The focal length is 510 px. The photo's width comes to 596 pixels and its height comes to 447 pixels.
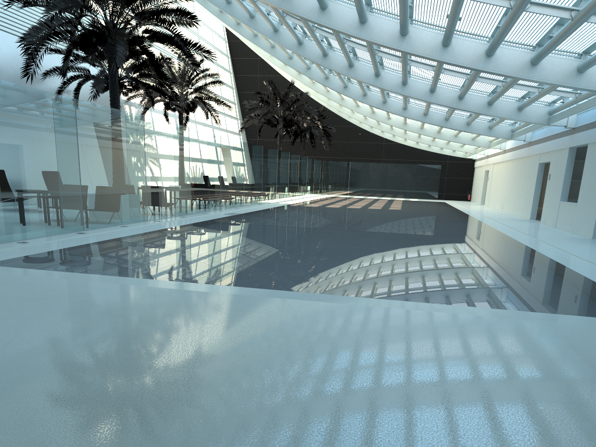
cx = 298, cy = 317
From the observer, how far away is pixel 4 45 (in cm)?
1728

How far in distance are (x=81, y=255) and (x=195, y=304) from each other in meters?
3.82

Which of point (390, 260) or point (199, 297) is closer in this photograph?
point (199, 297)

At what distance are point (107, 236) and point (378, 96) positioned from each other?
16643mm

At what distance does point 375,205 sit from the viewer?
92.3 ft

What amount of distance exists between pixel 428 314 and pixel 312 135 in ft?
118

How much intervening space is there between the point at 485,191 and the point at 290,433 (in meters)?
35.8

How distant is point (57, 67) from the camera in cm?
1816

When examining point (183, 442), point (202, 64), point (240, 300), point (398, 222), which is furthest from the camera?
point (202, 64)

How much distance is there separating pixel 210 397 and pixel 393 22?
36.3 feet

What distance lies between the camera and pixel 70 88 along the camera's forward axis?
807 inches

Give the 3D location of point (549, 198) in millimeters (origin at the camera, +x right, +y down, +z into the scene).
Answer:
(9188, -4381, 18564)

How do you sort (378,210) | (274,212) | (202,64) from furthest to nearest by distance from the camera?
(202,64)
(378,210)
(274,212)

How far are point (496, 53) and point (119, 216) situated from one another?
9.28 metres

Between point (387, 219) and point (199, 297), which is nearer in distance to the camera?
point (199, 297)

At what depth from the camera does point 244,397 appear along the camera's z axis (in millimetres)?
3107

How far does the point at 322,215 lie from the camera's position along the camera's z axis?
1932 cm

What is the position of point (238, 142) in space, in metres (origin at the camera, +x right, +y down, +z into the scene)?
(-2.36, -6.99, 20.28)

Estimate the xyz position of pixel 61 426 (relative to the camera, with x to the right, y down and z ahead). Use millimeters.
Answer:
(-1239, 571, 2658)

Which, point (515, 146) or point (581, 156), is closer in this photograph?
point (581, 156)

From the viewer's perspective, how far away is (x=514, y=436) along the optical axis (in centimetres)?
276

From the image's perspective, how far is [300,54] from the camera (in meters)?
17.4

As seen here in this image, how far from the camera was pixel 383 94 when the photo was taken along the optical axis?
67.9ft
